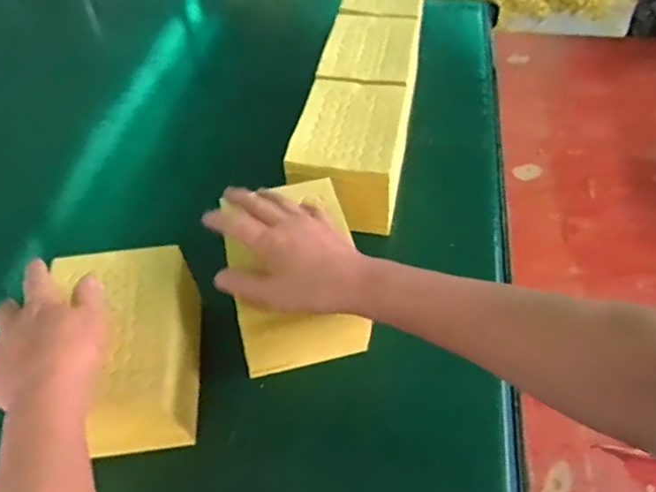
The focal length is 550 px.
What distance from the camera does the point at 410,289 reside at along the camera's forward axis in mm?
392

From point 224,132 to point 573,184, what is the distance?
3.164 ft

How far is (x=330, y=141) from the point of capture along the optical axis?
0.625m

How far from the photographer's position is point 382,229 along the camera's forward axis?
66.1 centimetres

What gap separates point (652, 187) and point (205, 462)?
25.30 inches

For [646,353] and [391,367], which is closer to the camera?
[646,353]

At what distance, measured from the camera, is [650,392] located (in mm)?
326

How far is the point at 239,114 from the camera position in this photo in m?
1.393

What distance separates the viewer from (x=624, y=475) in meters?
0.476

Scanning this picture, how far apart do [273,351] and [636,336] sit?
1.082 feet

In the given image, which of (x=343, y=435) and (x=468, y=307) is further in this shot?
(x=343, y=435)

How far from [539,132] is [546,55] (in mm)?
205

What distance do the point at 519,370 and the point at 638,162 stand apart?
0.522m

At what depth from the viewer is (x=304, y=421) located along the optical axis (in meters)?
0.515

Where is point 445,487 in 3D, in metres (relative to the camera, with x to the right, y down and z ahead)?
(0.103, 0.211, 0.478)

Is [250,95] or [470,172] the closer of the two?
[470,172]

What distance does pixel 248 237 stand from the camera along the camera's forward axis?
0.459 metres

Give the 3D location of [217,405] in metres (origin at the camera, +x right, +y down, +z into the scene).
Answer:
(-0.106, 0.153, 0.524)

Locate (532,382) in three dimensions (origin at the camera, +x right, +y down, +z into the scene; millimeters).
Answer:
(139, 92, 368)

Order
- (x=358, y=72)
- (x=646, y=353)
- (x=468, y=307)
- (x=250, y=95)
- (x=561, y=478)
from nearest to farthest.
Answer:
(x=646, y=353)
(x=468, y=307)
(x=561, y=478)
(x=358, y=72)
(x=250, y=95)

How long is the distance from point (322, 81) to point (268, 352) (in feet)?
1.123

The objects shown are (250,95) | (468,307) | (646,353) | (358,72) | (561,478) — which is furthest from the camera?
(250,95)

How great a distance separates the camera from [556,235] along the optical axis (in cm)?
66.5
